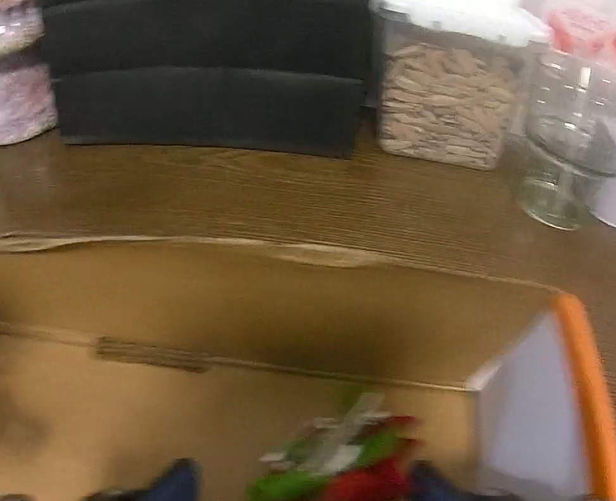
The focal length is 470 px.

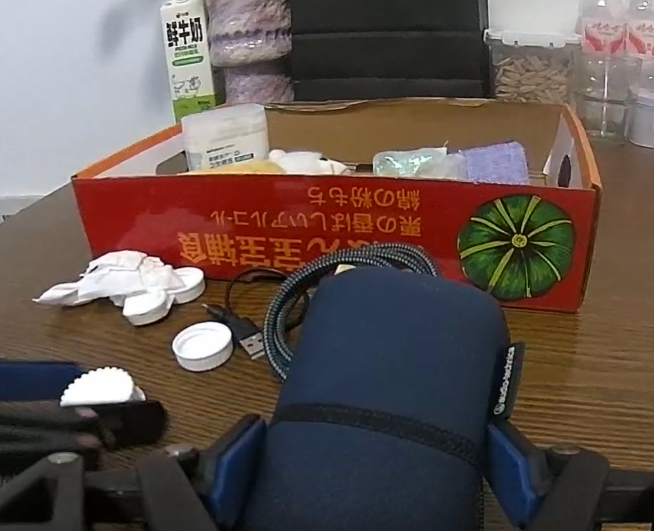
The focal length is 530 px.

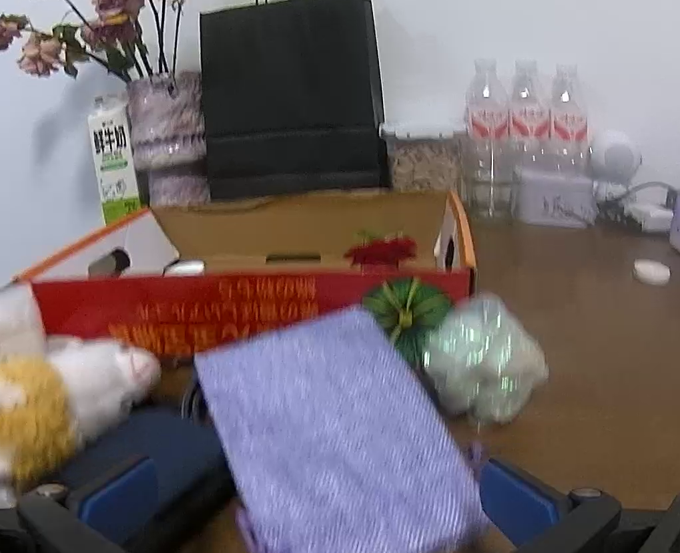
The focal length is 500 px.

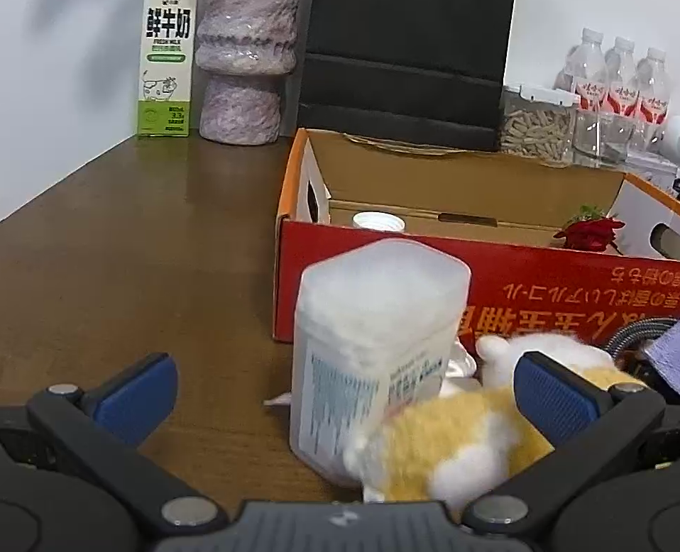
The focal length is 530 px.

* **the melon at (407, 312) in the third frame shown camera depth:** 275 mm
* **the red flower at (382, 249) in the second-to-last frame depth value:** 423 mm
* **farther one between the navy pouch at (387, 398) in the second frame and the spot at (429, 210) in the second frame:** the spot at (429, 210) in the second frame
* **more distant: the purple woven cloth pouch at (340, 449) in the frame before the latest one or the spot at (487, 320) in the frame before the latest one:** the spot at (487, 320) in the frame before the latest one
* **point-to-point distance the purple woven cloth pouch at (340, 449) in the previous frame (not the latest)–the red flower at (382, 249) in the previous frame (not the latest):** 242 mm
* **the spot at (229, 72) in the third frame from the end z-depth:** 736 mm
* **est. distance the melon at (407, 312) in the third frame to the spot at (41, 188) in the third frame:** 955 mm
